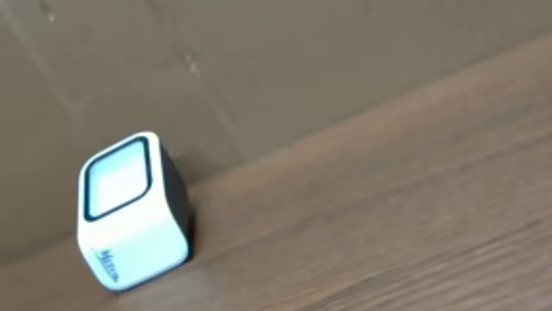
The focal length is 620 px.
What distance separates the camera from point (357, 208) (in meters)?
0.491

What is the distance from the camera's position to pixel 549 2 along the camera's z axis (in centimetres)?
58.2

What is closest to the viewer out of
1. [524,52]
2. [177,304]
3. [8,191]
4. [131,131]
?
[177,304]

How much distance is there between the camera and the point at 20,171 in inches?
27.73

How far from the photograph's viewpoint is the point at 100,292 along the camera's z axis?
22.38 inches

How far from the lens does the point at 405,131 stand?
0.560 metres

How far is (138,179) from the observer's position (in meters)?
0.555

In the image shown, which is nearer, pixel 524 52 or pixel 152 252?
pixel 152 252

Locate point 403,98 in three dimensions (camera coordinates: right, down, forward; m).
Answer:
(0.124, -0.055, 0.621)

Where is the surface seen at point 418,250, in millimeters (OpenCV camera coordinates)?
(93, 62, 412)

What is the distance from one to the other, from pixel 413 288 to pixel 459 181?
0.358ft

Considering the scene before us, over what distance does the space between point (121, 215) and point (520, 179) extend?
318mm

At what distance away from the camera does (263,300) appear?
1.454ft

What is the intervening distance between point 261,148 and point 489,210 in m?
0.302

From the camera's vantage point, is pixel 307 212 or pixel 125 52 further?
pixel 125 52

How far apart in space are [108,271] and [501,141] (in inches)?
13.42

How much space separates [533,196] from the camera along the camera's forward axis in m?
0.405

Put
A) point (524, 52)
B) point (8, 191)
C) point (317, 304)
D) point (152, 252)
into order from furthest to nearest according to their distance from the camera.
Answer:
point (8, 191) > point (524, 52) > point (152, 252) > point (317, 304)

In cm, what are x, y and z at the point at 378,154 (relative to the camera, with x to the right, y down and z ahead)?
(8.8, 0.0, 54.8)

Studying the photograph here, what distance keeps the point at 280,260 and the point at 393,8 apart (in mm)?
267

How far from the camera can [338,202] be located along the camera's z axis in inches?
20.21

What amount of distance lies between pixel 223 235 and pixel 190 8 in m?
0.222
